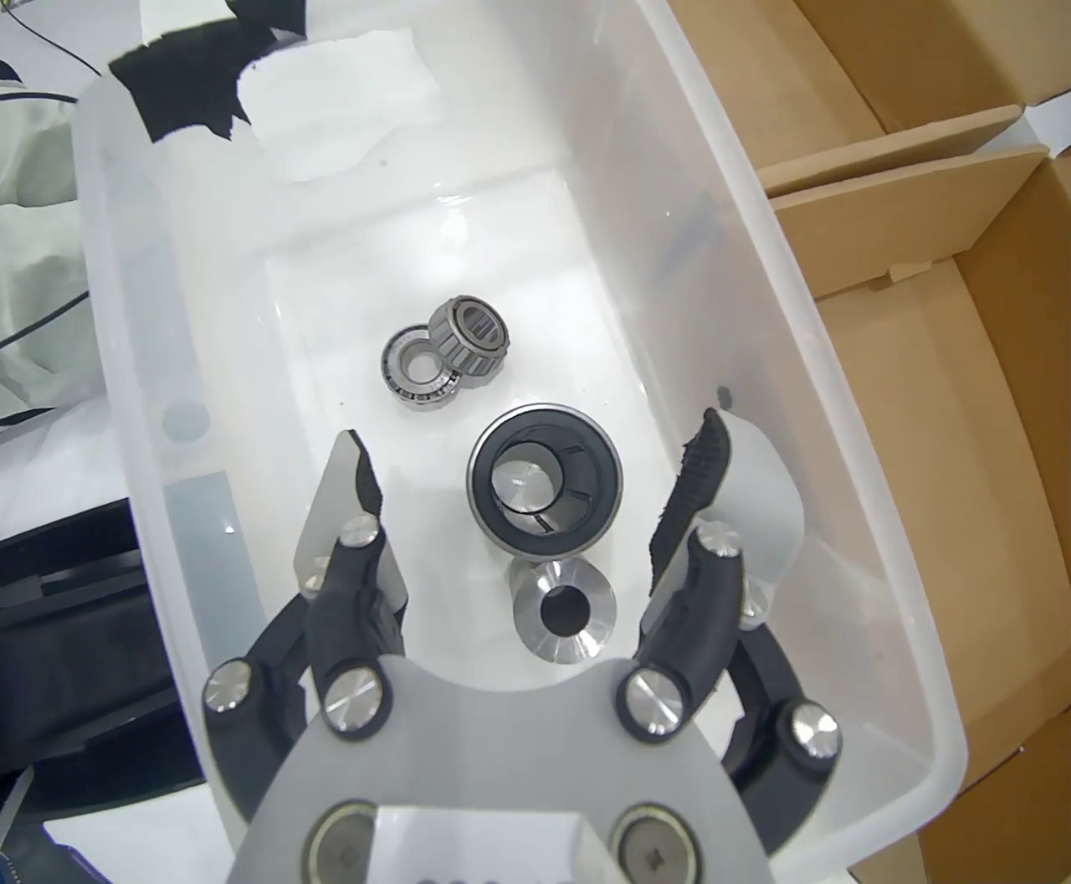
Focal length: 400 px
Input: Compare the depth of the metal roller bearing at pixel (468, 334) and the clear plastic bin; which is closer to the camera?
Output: metal roller bearing
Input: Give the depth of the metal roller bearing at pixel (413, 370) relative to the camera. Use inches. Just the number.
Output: 7.5
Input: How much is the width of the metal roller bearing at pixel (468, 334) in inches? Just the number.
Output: 1.4
